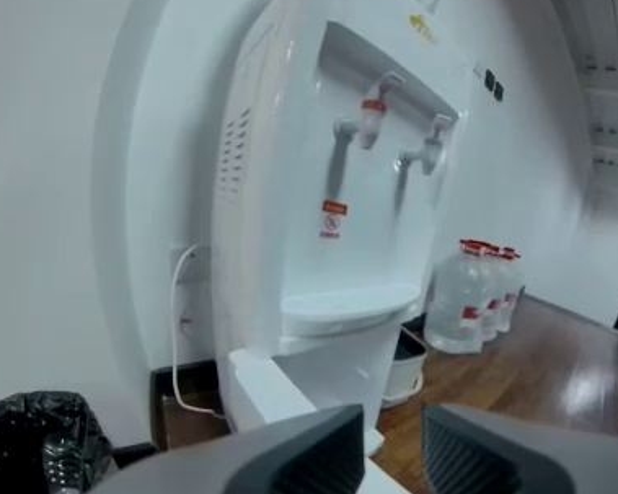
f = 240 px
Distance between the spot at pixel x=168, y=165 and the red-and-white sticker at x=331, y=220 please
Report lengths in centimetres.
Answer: 42.6 centimetres.
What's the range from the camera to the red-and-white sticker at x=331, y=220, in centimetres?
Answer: 28.6 centimetres.
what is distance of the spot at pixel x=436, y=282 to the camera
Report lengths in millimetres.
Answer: 950 millimetres.
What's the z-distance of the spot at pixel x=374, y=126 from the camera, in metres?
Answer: 0.226 metres.
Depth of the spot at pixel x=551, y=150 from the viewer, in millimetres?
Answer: 1399 millimetres.
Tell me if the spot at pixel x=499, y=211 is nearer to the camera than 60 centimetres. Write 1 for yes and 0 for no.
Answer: 0
